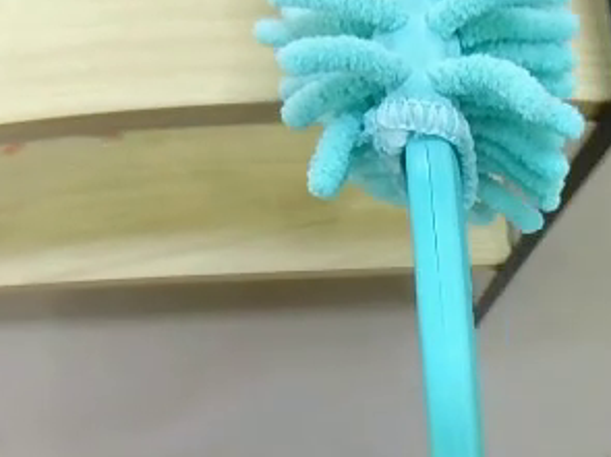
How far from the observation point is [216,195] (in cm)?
40.1

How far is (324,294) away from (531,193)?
400 millimetres

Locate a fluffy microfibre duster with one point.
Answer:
(417, 3)

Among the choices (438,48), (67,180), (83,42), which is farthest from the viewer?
(67,180)

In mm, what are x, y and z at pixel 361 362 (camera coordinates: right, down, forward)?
(39, 96, 530)

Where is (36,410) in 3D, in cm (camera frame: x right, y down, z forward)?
(-20.6, 13.0, 53.1)

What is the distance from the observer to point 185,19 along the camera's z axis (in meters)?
0.224

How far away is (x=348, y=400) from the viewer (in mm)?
522

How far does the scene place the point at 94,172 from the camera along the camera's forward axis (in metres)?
0.410

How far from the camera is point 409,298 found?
0.543 metres

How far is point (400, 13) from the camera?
0.474ft

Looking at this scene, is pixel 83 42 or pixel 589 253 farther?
pixel 589 253

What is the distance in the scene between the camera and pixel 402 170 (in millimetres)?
144

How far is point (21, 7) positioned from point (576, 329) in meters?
0.446

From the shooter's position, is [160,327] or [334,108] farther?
[160,327]

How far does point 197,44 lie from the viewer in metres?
0.221

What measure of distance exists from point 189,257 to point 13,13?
186 mm

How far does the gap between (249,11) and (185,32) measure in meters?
0.020
